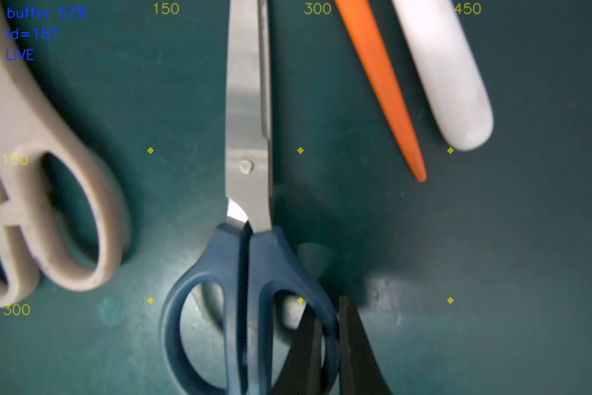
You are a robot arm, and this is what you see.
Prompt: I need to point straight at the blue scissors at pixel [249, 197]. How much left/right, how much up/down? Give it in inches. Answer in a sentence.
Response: Translate 1.1 inches left and 1.9 inches up.

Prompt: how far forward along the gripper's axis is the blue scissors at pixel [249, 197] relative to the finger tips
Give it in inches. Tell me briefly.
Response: About 0.4 inches along the axis.

